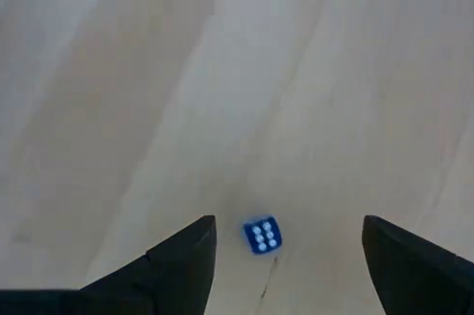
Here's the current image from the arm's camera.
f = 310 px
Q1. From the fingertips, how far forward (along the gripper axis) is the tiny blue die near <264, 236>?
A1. About 3.2 centimetres.

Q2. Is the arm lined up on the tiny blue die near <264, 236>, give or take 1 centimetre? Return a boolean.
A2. false

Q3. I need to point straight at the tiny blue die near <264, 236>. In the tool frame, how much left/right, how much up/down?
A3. Left by 0.7 centimetres / down by 2.1 centimetres.

